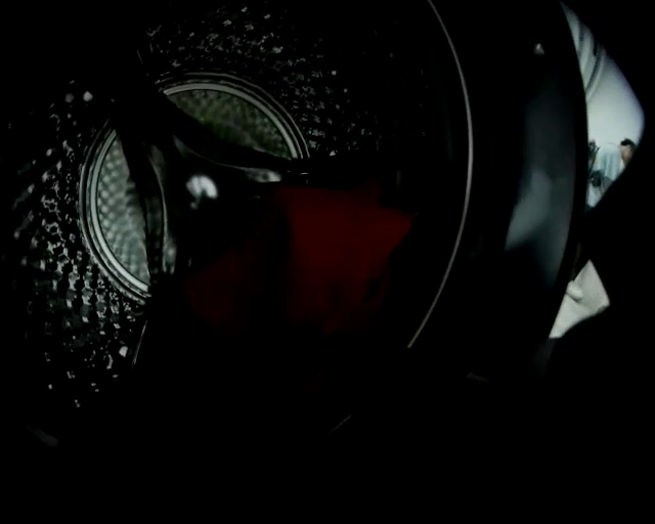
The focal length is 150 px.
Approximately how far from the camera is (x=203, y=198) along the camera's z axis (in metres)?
0.275
